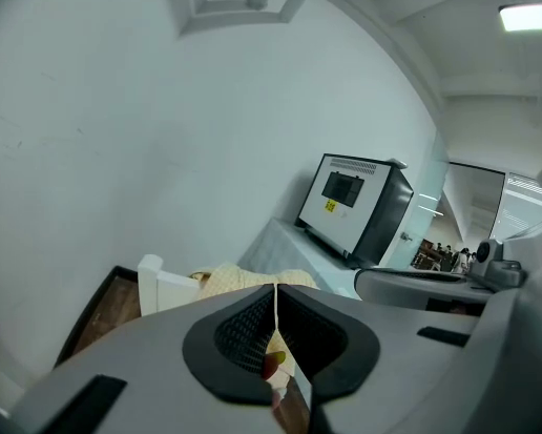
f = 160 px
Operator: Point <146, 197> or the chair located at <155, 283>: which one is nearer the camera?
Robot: The chair located at <155, 283>, by the look of it.
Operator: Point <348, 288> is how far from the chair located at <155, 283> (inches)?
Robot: Close to 21 inches.
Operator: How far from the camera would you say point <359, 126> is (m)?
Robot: Point <359, 126> sits about 0.96 metres away.
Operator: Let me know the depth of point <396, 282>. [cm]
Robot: About 9 centimetres from the camera.
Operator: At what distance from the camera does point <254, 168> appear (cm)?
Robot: Close to 88 centimetres.
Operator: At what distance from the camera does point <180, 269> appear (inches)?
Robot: Maybe 37 inches.
